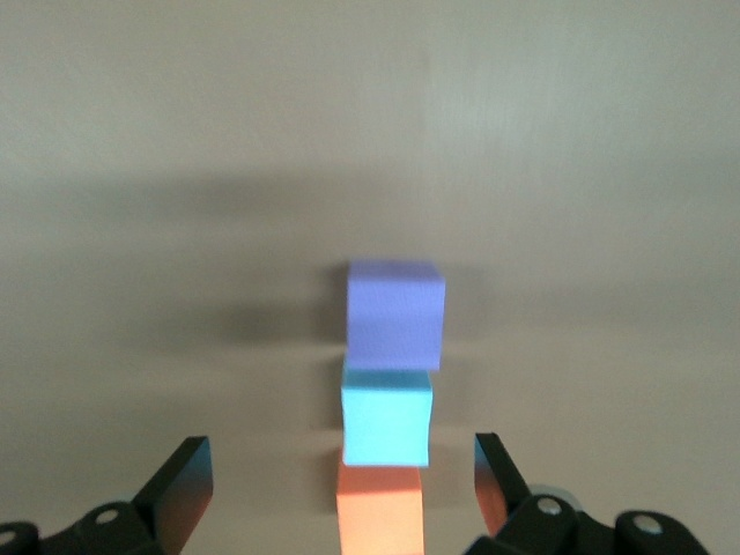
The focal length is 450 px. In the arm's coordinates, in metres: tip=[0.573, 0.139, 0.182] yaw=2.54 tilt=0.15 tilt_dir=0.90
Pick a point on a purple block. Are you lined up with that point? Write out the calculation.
Purple block: pixel (396, 315)
Where the gripper would land: (355, 324)
Error right in the picture ~ 0.025 m
Error up in the picture ~ 0.005 m
Picture right, in the arm's axes = (cos(yaw), sin(yaw)) = (cos(2.54), sin(2.54)) = (-0.824, 0.566)
Picture up, in the arm's axes = (-sin(yaw), cos(yaw)) = (-0.566, -0.824)
Move = error right * picture right + error up * picture up = 0.025 * (-0.824, 0.566) + 0.005 * (-0.566, -0.824) = (-0.023, 0.010) m
New position = tip + move = (0.573, 0.139) + (-0.023, 0.010) = (0.550, 0.149) m
Length of the move = sqrt((-0.023)**2 + 0.010**2) = 0.025 m
Lined up (within 0.02 m)? 0.025 >= 0.02, so no
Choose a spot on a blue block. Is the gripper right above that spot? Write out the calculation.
Blue block: pixel (389, 416)
Where the gripper would land: (355, 324)
Error right in the picture ~ 0.021 m
Error up in the picture ~ -0.070 m
Picture right, in the arm's axes = (cos(yaw), sin(yaw)) = (cos(2.54), sin(2.54)) = (-0.824, 0.566)
Picture up, in the arm's axes = (-sin(yaw), cos(yaw)) = (-0.566, -0.824)
Move = error right * picture right + error up * picture up = 0.021 * (-0.824, 0.566) + (-0.070) * (-0.566, -0.824) = (0.022, 0.070) m
New position = tip + move = (0.573, 0.139) + (0.022, 0.070) = (0.595, 0.209) m
Length of the move = sqrt(0.022**2 + 0.070**2) = 0.073 m
Lined up (within 0.02 m)? 0.073 >= 0.02, so no
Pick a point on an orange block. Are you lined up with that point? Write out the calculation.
Orange block: pixel (382, 516)
Where the gripper would land: (355, 324)
Error right in the picture ~ 0.017 m
Error up in the picture ~ -0.155 m
Picture right, in the arm's axes = (cos(yaw), sin(yaw)) = (cos(2.54), sin(2.54)) = (-0.824, 0.566)
Picture up, in the arm's axes = (-sin(yaw), cos(yaw)) = (-0.566, -0.824)
Move = error right * picture right + error up * picture up = 0.017 * (-0.824, 0.566) + (-0.155) * (-0.566, -0.824) = (0.074, 0.137) m
New position = tip + move = (0.573, 0.139) + (0.074, 0.137) = (0.647, 0.276) m
Length of the move = sqrt(0.074**2 + 0.137**2) = 0.156 m
Lined up (within 0.02 m)? 0.156 >= 0.02, so no
